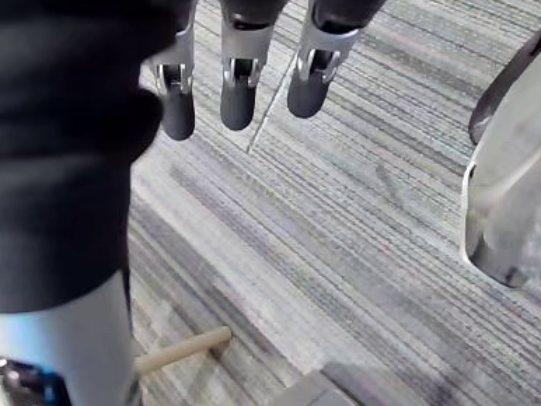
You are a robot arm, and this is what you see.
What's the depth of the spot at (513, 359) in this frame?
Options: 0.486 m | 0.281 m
0.486 m
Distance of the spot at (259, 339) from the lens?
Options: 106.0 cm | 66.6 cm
66.6 cm
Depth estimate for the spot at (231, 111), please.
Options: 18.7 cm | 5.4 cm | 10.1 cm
18.7 cm
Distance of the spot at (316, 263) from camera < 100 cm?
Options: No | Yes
Yes
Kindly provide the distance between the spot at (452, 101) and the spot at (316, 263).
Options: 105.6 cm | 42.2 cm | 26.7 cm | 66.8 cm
26.7 cm
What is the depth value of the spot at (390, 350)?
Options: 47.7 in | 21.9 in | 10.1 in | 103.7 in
21.9 in
